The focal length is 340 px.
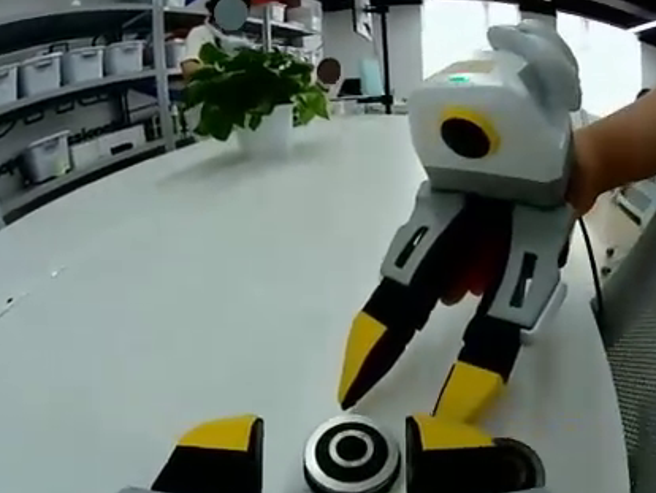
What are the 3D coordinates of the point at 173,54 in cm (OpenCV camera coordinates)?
(-119.8, -147.9, 207.6)

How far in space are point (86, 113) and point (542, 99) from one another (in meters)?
2.894

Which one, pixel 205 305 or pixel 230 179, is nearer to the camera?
pixel 205 305

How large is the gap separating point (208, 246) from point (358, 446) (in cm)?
28.9

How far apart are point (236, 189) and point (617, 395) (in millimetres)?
579

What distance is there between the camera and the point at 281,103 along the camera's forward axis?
72.6 centimetres

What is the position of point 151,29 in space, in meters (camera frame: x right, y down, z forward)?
(-1.501, -1.833, 2.092)

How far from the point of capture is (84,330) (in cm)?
23.2

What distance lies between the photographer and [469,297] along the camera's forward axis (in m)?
0.244

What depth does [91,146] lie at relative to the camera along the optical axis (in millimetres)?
1832

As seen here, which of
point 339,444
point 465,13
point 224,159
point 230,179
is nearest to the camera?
point 339,444

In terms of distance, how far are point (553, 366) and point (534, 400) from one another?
3.4cm

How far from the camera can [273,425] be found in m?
0.156

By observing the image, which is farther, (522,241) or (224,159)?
(224,159)

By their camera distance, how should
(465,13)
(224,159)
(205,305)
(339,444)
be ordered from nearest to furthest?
(339,444)
(205,305)
(224,159)
(465,13)

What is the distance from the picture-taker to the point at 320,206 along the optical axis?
445mm

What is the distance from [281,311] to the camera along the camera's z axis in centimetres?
24.6

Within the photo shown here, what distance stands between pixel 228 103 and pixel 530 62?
70.6cm

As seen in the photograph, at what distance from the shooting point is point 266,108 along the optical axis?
27.36 inches

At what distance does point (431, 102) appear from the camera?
12.5cm

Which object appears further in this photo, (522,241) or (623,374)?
(623,374)

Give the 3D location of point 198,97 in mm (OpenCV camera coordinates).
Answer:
(-298, -343, 677)

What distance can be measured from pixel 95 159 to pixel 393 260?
2.460m
